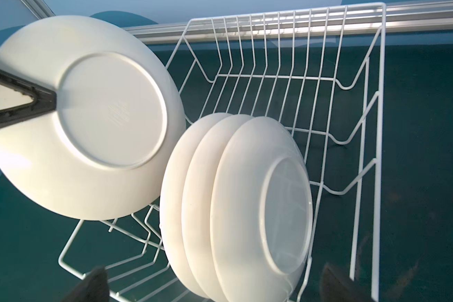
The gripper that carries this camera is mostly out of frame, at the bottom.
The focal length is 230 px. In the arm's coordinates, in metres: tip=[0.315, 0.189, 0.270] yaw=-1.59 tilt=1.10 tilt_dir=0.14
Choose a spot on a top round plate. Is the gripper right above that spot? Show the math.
Top round plate: pixel (84, 157)
Where the gripper would land: (254, 297)
Error right in the image ≈ -0.121 m
Error up in the image ≈ 0.095 m
Image right, in the arm's axes = (cos(yaw), sin(yaw)) = (cos(-1.59), sin(-1.59)) = (-0.019, -1.000)
Image up, in the arm's axes = (-sin(yaw), cos(yaw)) = (1.000, -0.019)
Move = error right · image right + error up · image up = -0.121 · (-0.019, -1.000) + 0.095 · (1.000, -0.019) = (0.097, 0.119) m
Goal = tip + move = (0.315, 0.189) + (0.097, 0.119) = (0.412, 0.308) m
Distance to move = √(0.097² + 0.119²) = 0.154 m
Lined up (within 0.02 m)? 0.154 ≥ 0.02, so no
